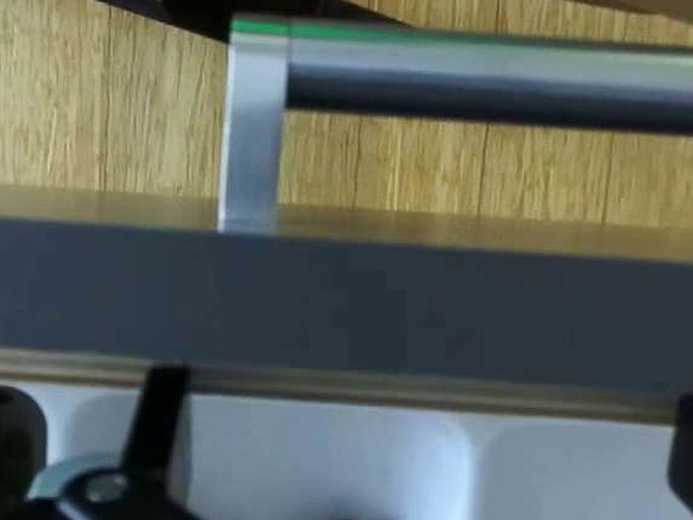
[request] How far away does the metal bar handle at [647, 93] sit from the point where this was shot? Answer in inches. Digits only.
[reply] 7.1
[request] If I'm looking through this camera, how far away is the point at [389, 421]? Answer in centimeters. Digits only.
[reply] 22.3
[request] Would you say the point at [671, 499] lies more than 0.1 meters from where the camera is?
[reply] Yep.
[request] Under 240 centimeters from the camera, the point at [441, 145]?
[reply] Yep.
